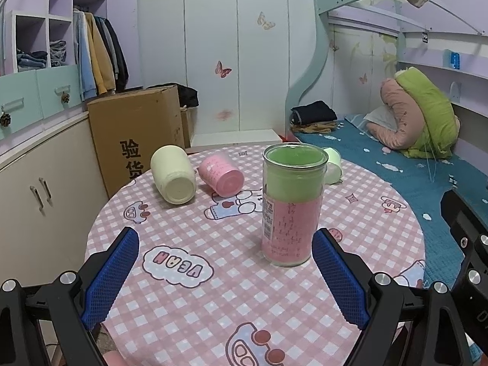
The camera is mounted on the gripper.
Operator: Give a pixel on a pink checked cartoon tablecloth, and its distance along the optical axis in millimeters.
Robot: (x=187, y=302), 222 millimetres
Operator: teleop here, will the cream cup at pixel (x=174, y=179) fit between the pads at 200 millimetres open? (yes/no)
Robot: yes
